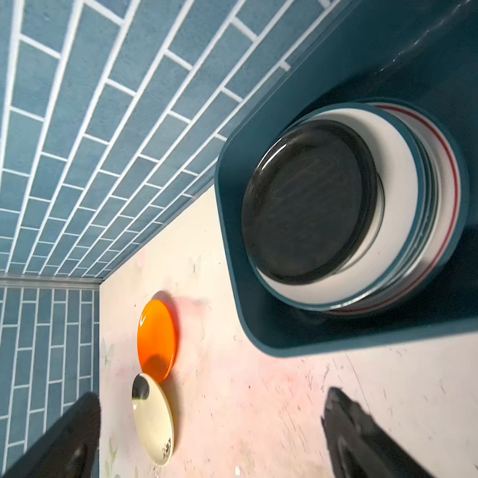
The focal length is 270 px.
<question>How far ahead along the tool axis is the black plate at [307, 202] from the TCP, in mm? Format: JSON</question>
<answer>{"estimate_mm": 195}</answer>
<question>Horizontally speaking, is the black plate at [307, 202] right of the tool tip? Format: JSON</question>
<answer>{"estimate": true}</answer>
